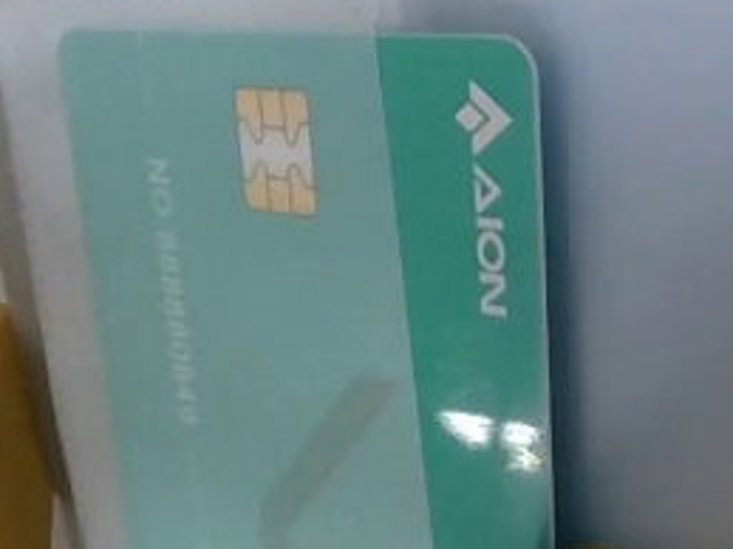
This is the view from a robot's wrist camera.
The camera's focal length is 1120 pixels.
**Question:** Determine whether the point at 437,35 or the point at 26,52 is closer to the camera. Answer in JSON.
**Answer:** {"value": "point at 437,35"}

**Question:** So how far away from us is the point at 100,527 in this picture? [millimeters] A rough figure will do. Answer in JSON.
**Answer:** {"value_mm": 155}

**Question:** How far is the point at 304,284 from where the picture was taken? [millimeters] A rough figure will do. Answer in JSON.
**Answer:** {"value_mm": 112}

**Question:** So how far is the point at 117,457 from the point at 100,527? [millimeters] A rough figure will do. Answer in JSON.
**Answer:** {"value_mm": 12}

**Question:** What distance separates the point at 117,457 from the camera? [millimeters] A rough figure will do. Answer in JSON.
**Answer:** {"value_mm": 148}

